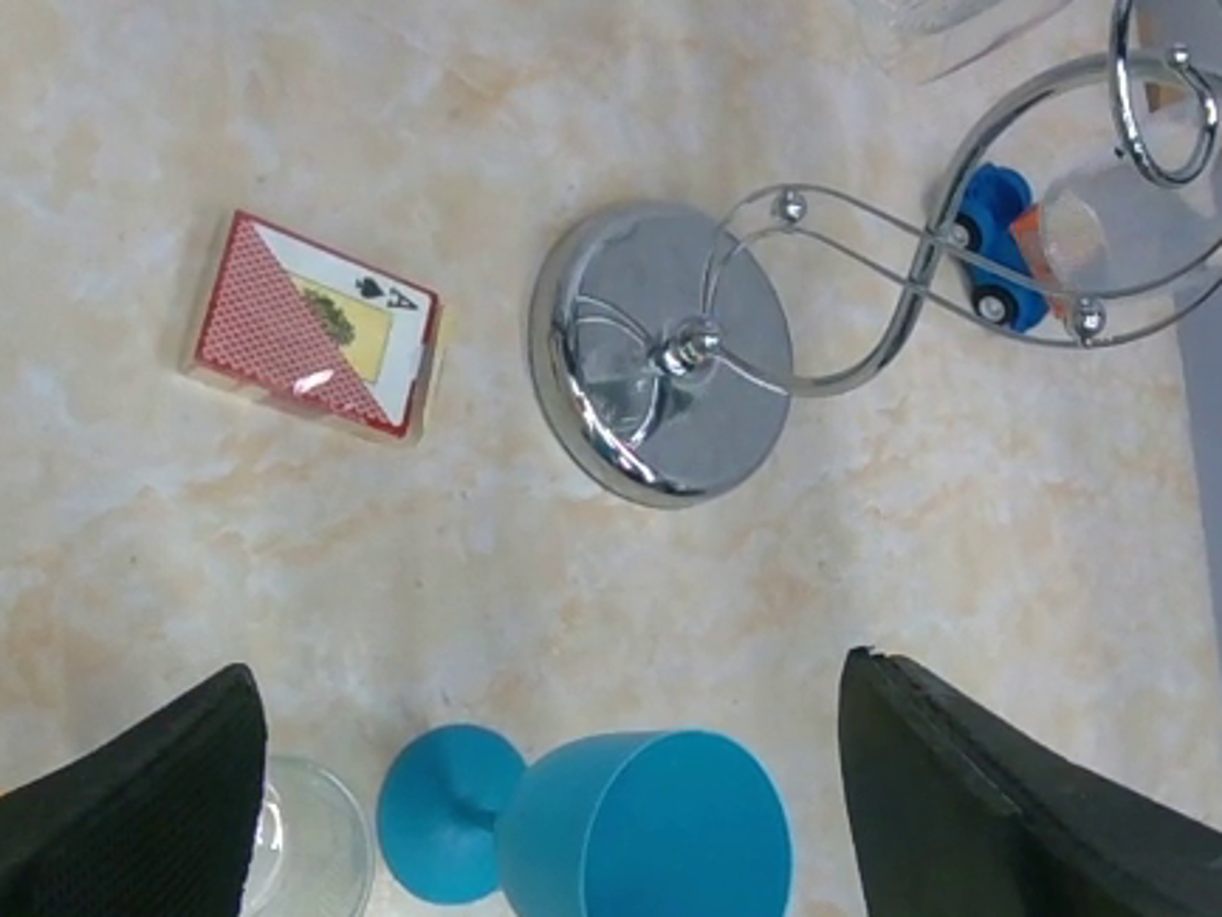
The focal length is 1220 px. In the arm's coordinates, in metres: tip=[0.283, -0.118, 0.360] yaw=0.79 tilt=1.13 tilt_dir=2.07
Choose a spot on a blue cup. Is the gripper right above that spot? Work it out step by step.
Blue cup: at (636, 859)
Where the gripper would land: (64, 727)
Offset right in the image ≈ 0.162 m
Offset up in the image ≈ -0.043 m
Image right, in the arm's axes = (cos(yaw), sin(yaw)) = (cos(0.79), sin(0.79)) = (0.704, 0.710)
Image up, in the arm's axes = (-sin(yaw), cos(yaw)) = (-0.710, 0.704)
Move = offset right · image right + offset up · image up = 0.162 · (0.704, 0.710) + (-0.043) · (-0.710, 0.704) = (0.145, 0.085) m
Goal = tip + move = (0.283, -0.118) + (0.145, 0.085) = (0.428, -0.033) m
Length of the move = √(0.145² + 0.085²) = 0.168 m
Lined up (within 0.02 m)? 0.168 ≥ 0.02, so no
